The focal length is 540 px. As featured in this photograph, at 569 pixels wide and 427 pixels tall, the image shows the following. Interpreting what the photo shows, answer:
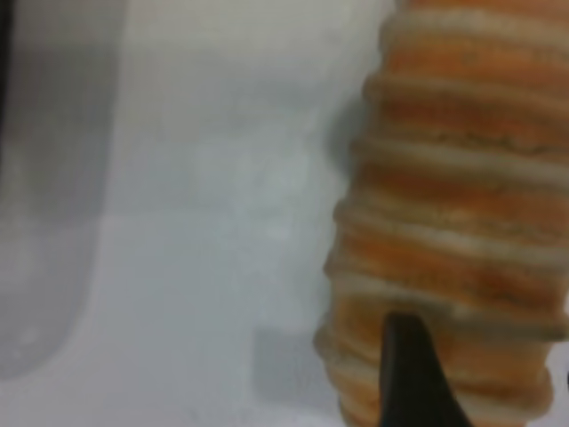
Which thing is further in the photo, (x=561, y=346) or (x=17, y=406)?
(x=17, y=406)

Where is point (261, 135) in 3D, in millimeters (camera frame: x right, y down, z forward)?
(-5, -25, 165)

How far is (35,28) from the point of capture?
0.169m

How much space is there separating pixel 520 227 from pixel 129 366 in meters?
0.120

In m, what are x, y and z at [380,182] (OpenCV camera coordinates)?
(0.024, -0.008, 0.129)

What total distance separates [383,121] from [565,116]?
0.129 ft

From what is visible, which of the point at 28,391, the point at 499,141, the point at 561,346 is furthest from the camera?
the point at 28,391

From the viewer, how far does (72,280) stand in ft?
0.558

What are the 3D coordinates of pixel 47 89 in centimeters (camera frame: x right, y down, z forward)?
(-7.2, -4.0, 16.9)

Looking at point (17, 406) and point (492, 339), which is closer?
point (492, 339)

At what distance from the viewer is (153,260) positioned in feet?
0.553

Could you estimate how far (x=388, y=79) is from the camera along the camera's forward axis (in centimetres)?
13.2

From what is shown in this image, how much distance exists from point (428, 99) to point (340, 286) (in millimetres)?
49

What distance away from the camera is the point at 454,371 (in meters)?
0.122

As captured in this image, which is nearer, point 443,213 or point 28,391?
point 443,213

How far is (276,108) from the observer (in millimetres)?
164

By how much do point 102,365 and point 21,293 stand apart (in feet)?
0.112

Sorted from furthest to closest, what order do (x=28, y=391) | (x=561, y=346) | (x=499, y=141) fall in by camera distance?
(x=28, y=391), (x=561, y=346), (x=499, y=141)

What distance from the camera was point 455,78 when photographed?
123 mm

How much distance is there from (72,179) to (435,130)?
11.0cm

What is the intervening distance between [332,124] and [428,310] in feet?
0.217

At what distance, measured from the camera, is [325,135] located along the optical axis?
0.164 metres

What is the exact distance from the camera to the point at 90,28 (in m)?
0.168
